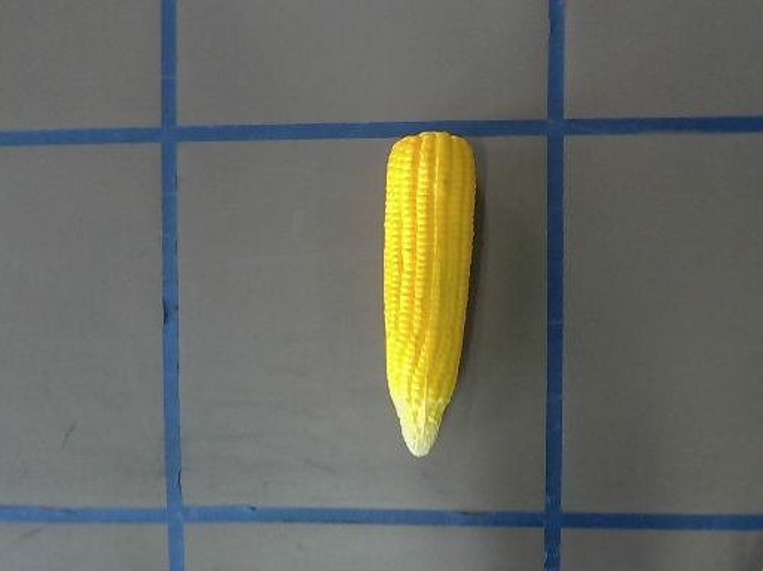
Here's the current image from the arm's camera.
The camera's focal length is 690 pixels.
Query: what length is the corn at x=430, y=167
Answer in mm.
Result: 186
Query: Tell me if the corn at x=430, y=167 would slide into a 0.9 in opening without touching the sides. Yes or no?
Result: No.
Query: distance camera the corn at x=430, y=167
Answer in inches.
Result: 15.1
